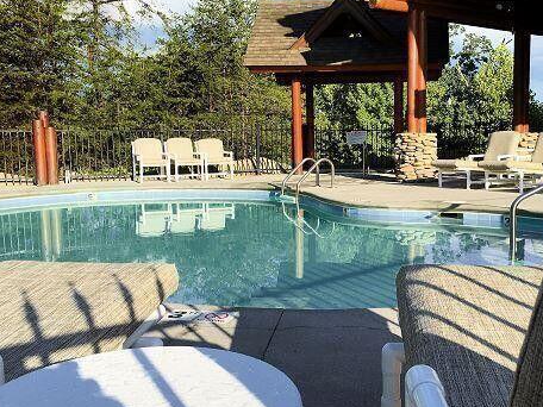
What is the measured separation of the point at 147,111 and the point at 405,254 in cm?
1464

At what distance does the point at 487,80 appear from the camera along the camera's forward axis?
22.7 m

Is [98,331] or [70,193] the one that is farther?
[70,193]

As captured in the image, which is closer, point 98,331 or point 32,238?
point 98,331

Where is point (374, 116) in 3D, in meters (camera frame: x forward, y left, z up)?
(24.49, -3.91, 3.31)

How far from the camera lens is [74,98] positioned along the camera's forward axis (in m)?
18.9

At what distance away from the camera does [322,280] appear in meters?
6.06

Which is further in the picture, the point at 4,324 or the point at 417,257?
the point at 417,257

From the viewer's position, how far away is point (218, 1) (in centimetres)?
2272

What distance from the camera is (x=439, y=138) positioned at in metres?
17.5

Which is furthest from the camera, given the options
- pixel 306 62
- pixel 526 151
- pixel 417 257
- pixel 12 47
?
pixel 12 47

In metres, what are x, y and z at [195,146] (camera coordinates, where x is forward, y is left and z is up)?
(15.27, 1.76, 1.31)

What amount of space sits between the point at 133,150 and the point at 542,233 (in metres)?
9.72

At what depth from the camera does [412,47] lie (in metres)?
12.1

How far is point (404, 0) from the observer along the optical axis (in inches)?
468

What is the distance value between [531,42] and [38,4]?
42.1 ft

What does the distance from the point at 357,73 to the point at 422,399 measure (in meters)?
16.1

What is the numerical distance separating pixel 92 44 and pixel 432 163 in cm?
1221

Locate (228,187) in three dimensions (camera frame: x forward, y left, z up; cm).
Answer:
(1270, 84, 31)

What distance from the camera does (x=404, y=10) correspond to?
12.0 m

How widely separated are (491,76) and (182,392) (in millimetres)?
23129

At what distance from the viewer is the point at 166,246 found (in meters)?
8.02

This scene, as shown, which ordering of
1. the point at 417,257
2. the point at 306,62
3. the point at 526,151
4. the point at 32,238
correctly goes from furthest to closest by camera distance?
the point at 306,62
the point at 526,151
the point at 32,238
the point at 417,257
